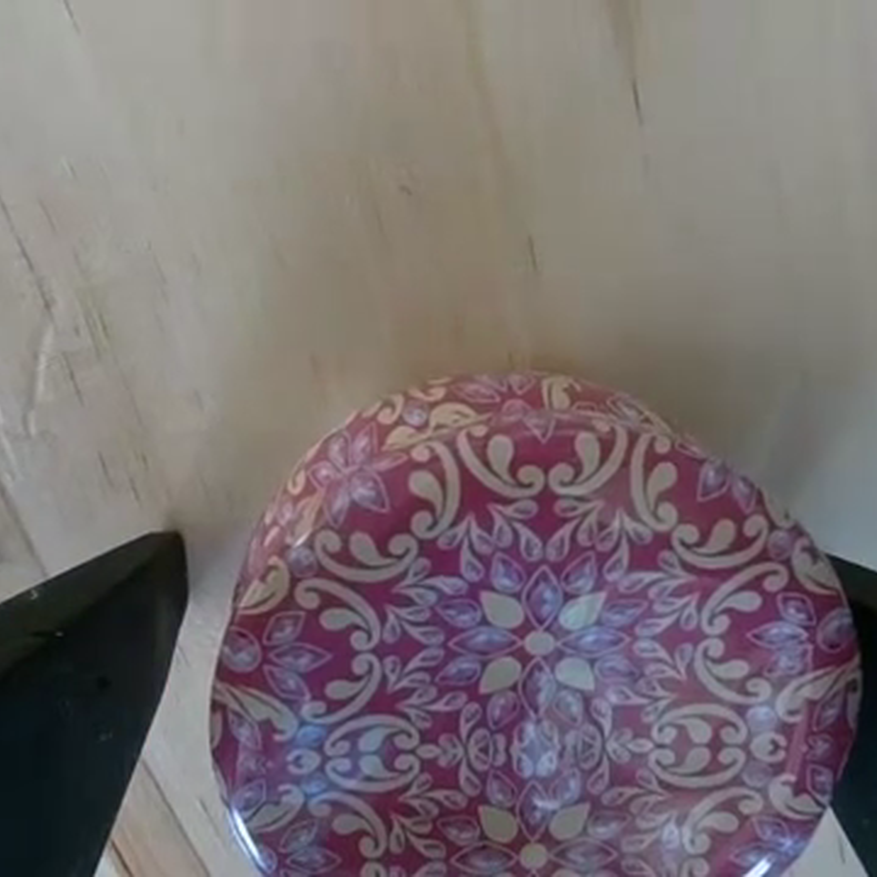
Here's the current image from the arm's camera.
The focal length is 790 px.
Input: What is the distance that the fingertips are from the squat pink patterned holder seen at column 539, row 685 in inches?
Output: Something like 1.6 inches.
